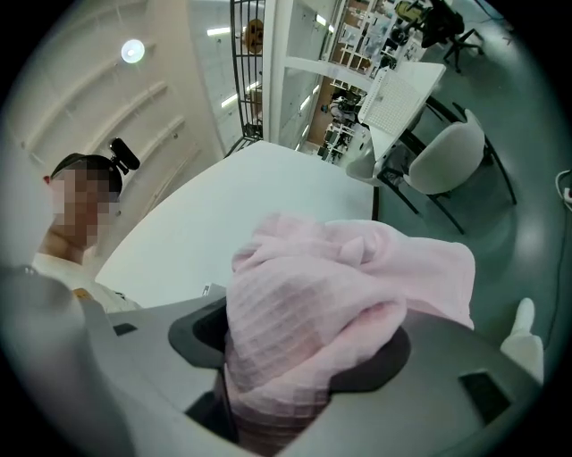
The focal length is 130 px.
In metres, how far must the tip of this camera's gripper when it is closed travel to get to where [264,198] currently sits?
1.48

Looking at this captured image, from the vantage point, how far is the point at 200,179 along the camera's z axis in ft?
5.16

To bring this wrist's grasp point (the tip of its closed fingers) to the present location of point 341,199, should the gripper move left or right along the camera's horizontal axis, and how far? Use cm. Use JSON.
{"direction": "right", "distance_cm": 73.9}

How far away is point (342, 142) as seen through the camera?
5770 mm

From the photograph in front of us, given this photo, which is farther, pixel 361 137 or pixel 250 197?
pixel 361 137

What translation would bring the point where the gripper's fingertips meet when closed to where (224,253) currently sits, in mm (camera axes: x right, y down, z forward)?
(-581, 214, 1145)

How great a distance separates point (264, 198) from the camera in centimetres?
152.2

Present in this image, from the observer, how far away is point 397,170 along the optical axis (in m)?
0.76

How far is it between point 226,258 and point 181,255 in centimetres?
50.6

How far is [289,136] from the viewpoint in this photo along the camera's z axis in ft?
15.64

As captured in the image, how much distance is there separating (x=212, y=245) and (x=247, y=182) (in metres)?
0.84

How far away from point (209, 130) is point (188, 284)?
17.540 feet

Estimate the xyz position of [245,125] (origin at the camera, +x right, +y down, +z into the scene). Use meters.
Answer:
(-1.300, -3.326, 3.775)

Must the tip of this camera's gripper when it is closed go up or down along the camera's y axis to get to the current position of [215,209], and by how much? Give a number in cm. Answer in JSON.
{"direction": "up", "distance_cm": 24.0}

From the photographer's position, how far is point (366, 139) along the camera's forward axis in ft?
10.64

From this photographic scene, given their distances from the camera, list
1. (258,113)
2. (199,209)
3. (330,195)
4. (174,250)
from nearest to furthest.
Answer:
(174,250) → (199,209) → (330,195) → (258,113)

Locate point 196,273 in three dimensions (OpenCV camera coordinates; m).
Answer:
(-0.867, 0.468, 1.148)

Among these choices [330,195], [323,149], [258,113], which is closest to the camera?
[330,195]

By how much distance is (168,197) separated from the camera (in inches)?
57.25

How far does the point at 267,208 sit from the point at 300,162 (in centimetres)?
89.5

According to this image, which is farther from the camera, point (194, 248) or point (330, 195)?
point (330, 195)

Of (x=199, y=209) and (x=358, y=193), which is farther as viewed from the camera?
(x=358, y=193)

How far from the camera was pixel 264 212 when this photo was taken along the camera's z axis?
4.754 ft

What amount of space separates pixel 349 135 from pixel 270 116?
14.630 feet

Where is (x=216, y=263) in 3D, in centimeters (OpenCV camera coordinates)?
(-65.9, 36.8, 120.6)

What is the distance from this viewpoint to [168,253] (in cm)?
118.1

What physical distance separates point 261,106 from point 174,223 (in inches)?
145.07
